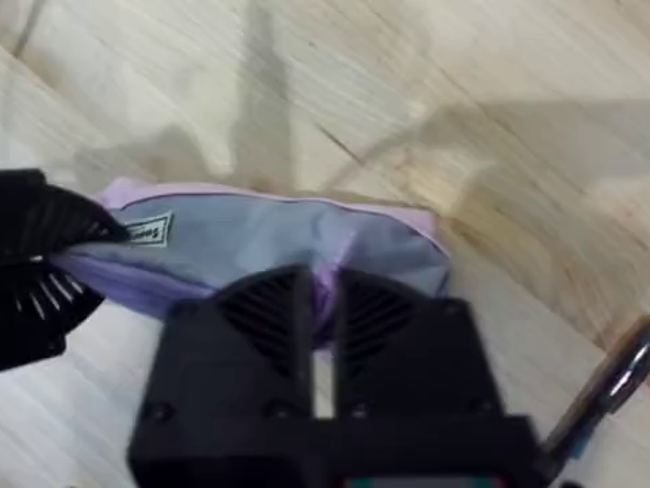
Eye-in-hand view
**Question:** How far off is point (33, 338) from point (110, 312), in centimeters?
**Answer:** 13.5 centimeters

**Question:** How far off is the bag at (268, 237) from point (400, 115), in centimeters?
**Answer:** 10.7 centimeters

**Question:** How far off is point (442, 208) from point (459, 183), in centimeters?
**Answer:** 1.7 centimeters

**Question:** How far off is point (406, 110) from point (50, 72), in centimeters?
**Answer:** 23.6 centimeters

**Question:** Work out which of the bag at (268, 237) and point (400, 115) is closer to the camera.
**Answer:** the bag at (268, 237)

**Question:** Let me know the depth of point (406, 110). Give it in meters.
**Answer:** 0.279 meters

